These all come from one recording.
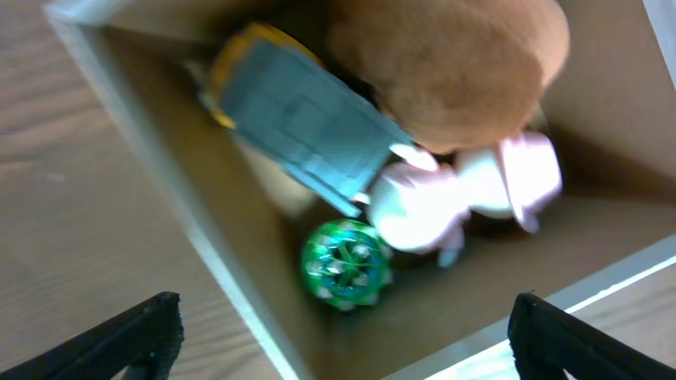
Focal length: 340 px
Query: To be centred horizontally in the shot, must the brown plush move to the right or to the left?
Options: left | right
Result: left
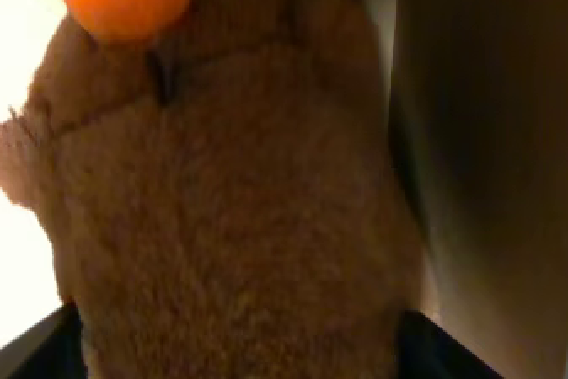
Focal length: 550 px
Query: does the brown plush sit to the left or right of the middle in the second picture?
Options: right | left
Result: left
